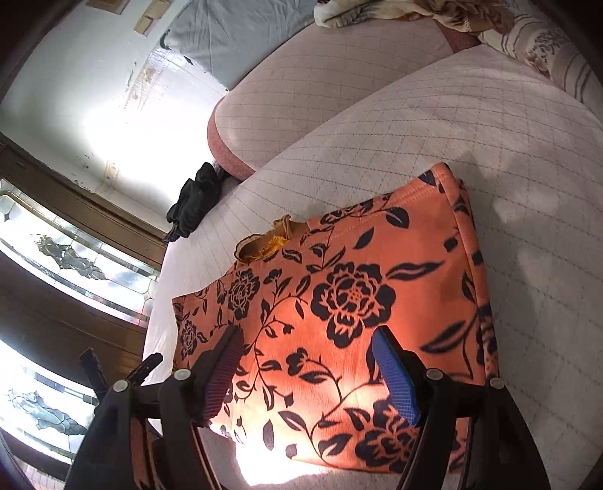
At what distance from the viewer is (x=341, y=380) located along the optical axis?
0.161 meters

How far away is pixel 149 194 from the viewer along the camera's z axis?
43.04 inches

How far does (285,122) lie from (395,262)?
0.482 metres

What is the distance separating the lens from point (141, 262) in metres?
1.104

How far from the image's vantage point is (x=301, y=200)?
35.9cm

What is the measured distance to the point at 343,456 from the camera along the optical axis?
0.415 feet

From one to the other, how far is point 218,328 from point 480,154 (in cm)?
41.1

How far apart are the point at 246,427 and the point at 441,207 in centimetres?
28.6

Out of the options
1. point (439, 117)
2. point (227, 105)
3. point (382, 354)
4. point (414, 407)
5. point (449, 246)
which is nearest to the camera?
point (414, 407)

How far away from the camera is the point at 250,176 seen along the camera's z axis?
60.9 centimetres

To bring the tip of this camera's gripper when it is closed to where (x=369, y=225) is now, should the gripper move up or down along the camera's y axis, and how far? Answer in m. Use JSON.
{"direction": "up", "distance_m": 0.074}

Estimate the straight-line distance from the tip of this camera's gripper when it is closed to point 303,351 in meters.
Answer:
0.086

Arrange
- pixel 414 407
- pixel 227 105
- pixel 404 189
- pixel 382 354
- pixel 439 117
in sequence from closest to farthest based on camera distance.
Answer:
pixel 414 407 → pixel 382 354 → pixel 404 189 → pixel 439 117 → pixel 227 105

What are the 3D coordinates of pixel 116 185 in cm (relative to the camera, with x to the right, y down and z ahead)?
(-113.8, -47.7, 98.5)

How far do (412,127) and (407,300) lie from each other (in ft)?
0.823

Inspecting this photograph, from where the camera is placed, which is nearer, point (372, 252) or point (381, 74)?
point (372, 252)

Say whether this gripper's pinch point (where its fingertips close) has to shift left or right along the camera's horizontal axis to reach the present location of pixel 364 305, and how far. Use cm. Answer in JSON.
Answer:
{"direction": "right", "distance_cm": 4.7}

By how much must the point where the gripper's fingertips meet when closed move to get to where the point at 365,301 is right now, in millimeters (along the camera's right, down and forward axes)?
(48, -7, 56)

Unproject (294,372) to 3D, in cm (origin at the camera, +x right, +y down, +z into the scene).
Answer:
(-1.0, 9.7, 19.4)

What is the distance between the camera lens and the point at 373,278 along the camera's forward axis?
0.189 metres

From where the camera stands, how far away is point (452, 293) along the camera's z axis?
0.432ft

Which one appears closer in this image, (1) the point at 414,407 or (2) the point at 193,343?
(1) the point at 414,407

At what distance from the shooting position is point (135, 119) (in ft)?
2.179

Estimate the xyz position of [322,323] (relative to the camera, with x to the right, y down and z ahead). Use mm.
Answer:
(15, 52, 204)

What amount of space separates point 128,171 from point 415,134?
4.415 feet

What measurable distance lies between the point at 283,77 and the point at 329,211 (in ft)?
1.282
